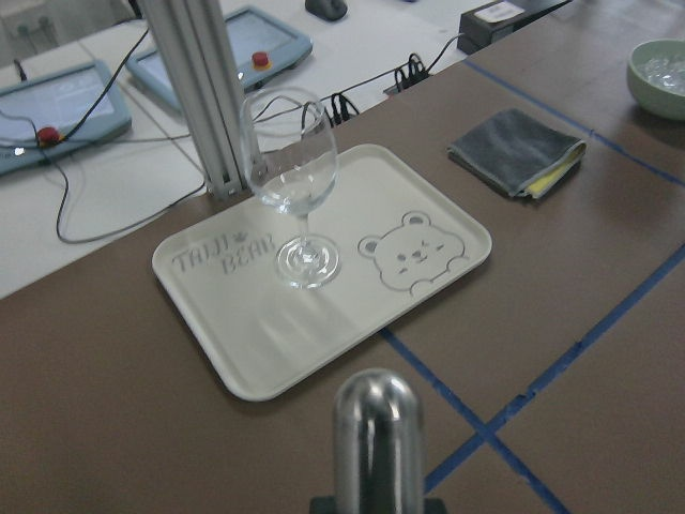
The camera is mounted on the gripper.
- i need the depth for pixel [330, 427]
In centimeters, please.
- 41.9cm.
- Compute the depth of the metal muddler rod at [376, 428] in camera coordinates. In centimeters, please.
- 12.4cm.
